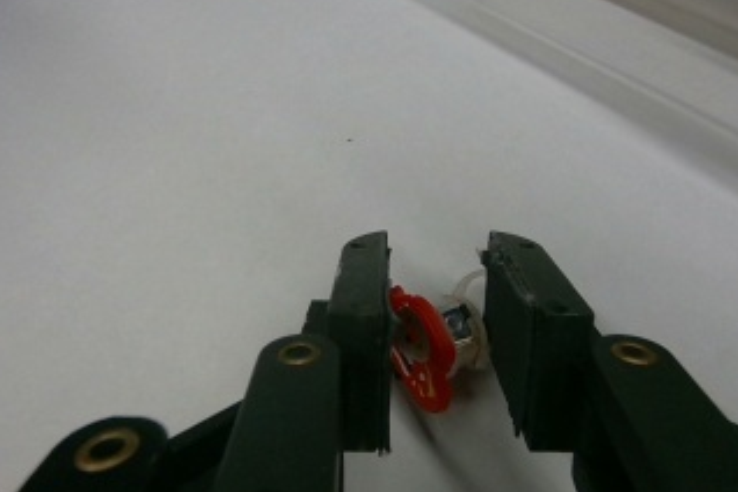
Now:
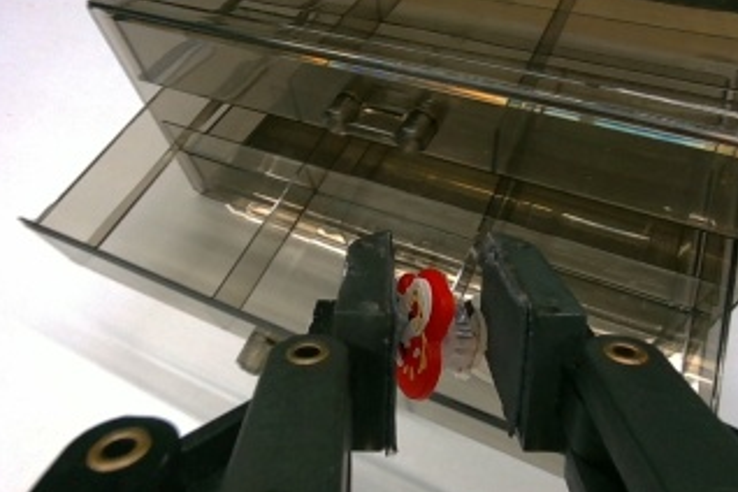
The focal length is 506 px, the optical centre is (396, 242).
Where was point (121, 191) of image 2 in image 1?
out of view
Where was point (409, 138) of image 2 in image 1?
out of view
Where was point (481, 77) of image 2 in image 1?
out of view
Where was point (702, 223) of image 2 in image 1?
out of view
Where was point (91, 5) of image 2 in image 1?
out of view
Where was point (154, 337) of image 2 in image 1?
[508, 1]
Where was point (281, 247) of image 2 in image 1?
out of view
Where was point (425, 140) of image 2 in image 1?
out of view
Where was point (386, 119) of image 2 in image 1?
out of view
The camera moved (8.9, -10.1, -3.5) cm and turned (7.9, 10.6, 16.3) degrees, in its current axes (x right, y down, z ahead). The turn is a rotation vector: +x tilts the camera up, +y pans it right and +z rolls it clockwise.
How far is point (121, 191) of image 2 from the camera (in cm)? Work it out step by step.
In image 1: out of view, so can't triangulate
Estimated depth ≈ 20.4 cm
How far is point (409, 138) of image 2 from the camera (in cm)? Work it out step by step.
In image 1: out of view, so can't triangulate
Estimated depth ≈ 14.9 cm
